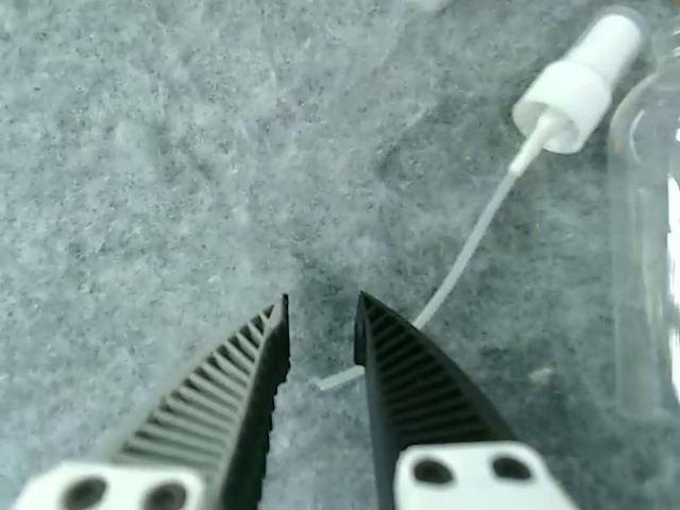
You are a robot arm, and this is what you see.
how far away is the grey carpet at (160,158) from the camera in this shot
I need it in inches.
About 6.5 inches.
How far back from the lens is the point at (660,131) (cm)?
Roughly 14.1 centimetres from the viewpoint.
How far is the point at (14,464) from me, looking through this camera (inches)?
It's roughly 6.0 inches from the lens.
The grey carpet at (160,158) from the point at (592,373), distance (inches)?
roughly 6.0 inches
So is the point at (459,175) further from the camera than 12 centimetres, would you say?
Yes.
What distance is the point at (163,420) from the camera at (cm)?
The depth is 9.0 centimetres.
